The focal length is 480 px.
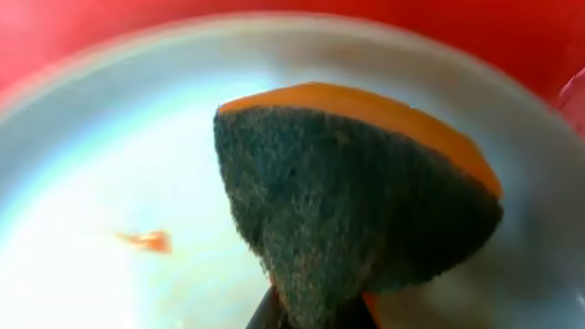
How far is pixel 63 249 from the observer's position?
0.111 meters

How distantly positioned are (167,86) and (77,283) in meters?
0.049

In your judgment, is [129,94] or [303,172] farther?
[129,94]

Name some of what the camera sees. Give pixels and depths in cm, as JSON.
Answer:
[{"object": "sponge", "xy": [345, 205], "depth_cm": 8.3}]

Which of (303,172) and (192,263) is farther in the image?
(192,263)

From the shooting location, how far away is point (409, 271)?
92mm

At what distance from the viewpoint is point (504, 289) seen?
12.1cm

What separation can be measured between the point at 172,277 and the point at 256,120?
4.8 cm

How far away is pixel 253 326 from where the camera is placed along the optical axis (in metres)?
0.076

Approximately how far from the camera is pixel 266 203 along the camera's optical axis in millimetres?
86

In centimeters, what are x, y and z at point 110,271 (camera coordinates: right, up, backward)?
(-4.1, -2.4, -11.2)

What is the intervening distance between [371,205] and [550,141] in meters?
0.059

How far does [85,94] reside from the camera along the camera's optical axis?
10.3 cm

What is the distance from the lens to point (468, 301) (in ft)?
0.397

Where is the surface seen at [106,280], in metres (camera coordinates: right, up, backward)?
(-0.042, -0.026, -0.112)

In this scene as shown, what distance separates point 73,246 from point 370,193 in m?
0.069

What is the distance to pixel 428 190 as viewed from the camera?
0.087m
